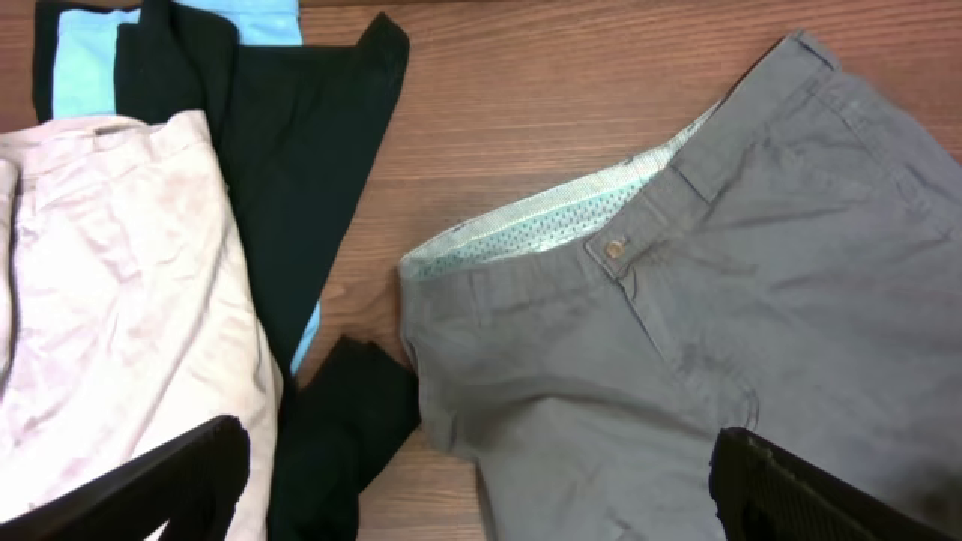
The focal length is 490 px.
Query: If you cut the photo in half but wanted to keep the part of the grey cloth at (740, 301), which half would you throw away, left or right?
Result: left
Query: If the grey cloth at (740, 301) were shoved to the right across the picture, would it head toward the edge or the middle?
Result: the edge
